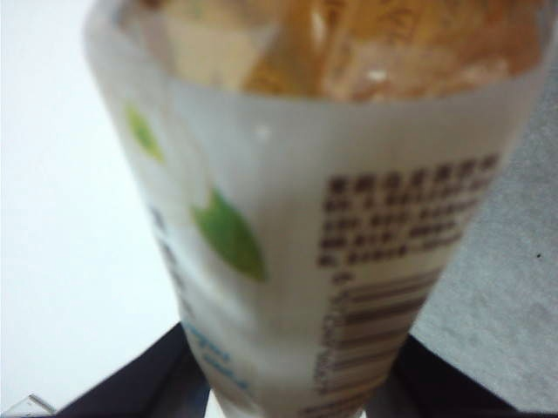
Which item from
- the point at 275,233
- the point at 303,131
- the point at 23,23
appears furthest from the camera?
the point at 23,23

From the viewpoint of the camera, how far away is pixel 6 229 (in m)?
0.630

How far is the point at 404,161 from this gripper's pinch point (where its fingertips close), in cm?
5.8

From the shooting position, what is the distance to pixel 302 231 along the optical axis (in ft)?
0.248

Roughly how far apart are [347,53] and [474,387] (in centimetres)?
12.9

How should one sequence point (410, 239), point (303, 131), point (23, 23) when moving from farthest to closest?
point (23, 23), point (410, 239), point (303, 131)

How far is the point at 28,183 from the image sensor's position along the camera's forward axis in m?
0.561

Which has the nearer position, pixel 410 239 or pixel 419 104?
pixel 410 239

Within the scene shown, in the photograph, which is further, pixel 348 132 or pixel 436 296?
pixel 436 296

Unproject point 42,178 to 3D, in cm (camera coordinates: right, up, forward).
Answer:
(-33.4, 4.4, 54.6)

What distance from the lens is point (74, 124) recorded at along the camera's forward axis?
0.486 m

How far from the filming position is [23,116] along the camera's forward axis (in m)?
0.505

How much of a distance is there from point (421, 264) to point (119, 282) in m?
0.552

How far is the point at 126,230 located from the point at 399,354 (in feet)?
1.711

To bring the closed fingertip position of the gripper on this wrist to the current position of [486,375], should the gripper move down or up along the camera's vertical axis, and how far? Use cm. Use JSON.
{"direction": "down", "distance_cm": 13.5}

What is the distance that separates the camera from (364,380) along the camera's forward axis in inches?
3.40

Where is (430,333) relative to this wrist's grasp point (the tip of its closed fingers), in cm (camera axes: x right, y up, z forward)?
(15.9, -10.8, 31.7)

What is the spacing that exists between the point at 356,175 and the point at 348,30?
0.299 ft

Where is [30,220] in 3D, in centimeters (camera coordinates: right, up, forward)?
(-38.5, -1.7, 59.9)

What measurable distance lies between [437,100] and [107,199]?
1.561 feet

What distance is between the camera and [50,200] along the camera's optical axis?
564 millimetres

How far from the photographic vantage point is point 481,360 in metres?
0.388

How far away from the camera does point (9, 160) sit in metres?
0.550

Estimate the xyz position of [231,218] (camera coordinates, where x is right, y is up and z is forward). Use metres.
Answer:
(-0.011, -0.002, 0.083)

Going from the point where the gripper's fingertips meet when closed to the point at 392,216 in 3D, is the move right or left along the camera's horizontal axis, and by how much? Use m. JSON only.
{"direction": "right", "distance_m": 0.025}

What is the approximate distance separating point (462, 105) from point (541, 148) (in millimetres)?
104

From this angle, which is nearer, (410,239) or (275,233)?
(275,233)
